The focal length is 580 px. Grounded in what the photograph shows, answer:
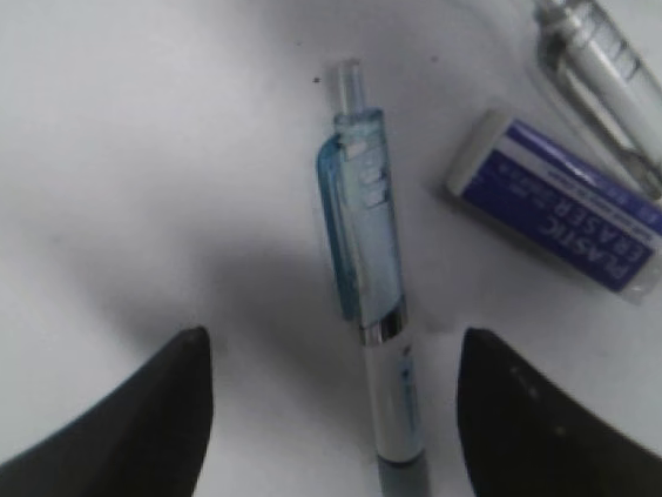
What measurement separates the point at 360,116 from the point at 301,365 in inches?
2.52

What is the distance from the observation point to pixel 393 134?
0.13 metres

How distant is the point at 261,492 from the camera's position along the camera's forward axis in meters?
0.16

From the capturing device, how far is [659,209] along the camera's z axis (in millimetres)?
128

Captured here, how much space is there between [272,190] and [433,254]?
0.134 ft

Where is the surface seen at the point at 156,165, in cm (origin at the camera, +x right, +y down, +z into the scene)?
(-3.9, -1.9, 12.7)

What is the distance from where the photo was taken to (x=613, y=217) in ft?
0.41

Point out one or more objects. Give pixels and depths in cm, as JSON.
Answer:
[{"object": "blue clip", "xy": [335, 216], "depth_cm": 12.7}, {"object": "eraser", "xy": [561, 202], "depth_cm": 12.5}]

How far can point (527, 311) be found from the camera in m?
0.14

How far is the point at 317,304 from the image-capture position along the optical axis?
0.462 feet

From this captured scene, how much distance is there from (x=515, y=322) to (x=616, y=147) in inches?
1.85

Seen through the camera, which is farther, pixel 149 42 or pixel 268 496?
pixel 268 496

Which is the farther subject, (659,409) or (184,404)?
(659,409)

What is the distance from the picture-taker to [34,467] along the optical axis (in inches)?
2.84

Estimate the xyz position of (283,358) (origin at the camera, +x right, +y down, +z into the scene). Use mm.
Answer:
(-12, 27, 146)

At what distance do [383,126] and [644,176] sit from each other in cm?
5.9

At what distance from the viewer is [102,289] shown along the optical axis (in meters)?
0.14

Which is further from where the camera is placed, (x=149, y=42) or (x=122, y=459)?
(x=149, y=42)
